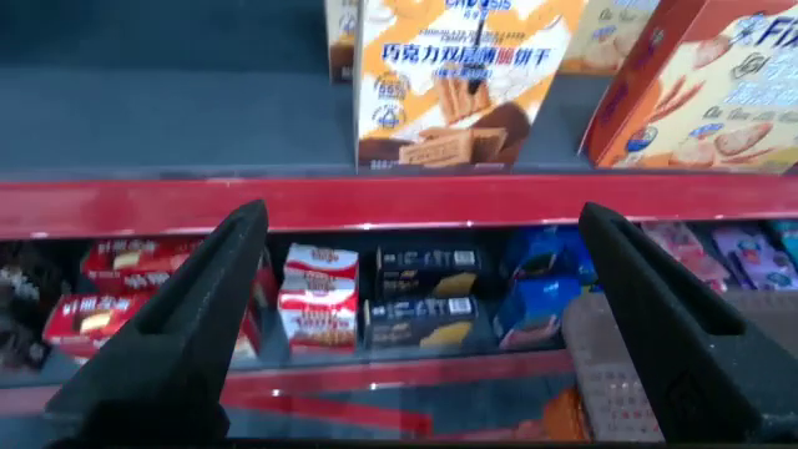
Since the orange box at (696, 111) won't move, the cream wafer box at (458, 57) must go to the right in the image to meet it.
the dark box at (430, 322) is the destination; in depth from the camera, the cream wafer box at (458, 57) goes farther
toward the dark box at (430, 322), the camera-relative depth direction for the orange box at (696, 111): farther
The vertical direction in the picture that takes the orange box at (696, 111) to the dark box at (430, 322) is down.
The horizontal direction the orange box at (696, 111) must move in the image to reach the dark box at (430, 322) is left.
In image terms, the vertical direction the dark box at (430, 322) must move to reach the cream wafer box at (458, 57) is up.
